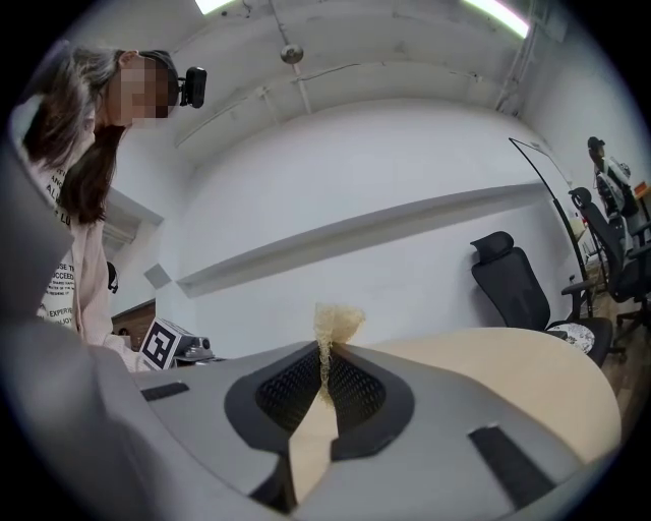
- the depth at the sponge? (in cm)
- around 10.7 centimeters
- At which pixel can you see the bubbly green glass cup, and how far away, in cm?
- I can't find the bubbly green glass cup in this picture.
- What's the z-distance of point (x=400, y=136) from the camera? (in cm)
- around 102.9 centimeters
